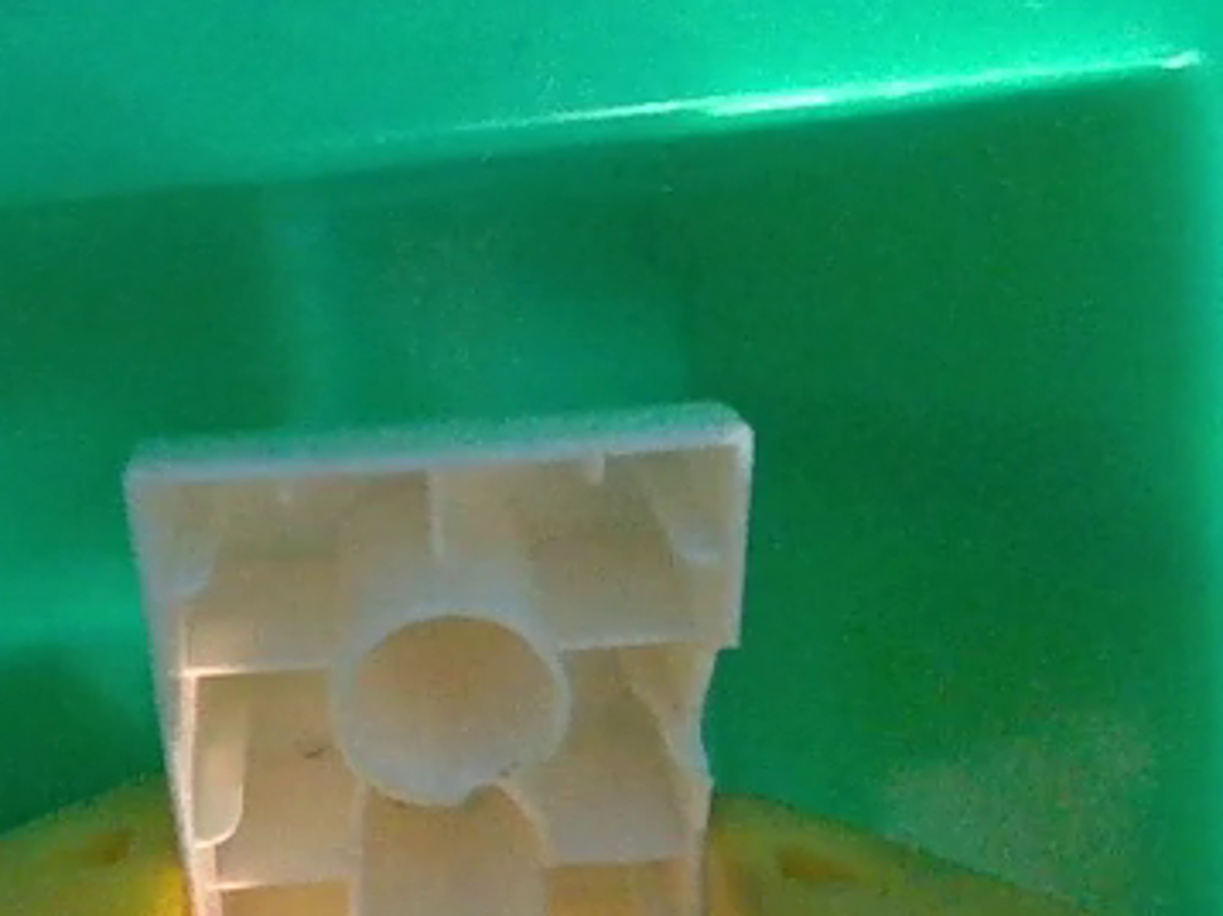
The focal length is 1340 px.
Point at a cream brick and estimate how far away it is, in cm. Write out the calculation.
Position in the image: (442, 688)
Edges: (177, 837), (709, 797)
Size in the image = √((709 − 177)² + (837 − 797)²) = 534 px
True size ≈ 3.1 cm
Distance = focal length × true size / size in the image = 1340 × 3.1 / 534 = 7.8 cm
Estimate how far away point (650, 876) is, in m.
0.08
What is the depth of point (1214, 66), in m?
0.07
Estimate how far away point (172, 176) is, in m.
0.06
